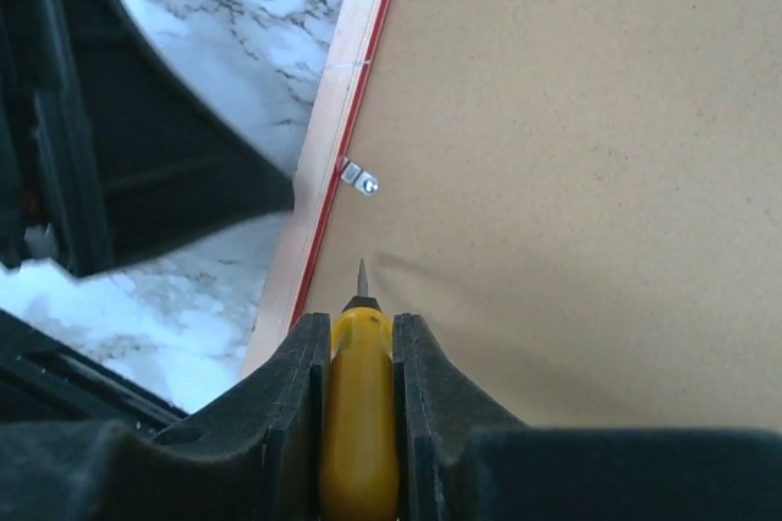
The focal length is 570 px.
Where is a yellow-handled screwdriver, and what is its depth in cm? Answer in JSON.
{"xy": [359, 462], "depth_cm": 9.9}
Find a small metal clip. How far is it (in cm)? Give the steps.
Location: (352, 173)
Opposite edges: (340, 166), (377, 190)
Size in pixels = sqrt((377 - 340)**2 + (190 - 166)**2) = 44 px
True size ~ 1.8 cm
Depth = focal length * true size / size in pixels = 570 * 1.8 / 44 = 23.3 cm
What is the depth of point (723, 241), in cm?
20.7
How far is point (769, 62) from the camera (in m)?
0.20
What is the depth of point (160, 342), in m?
0.27
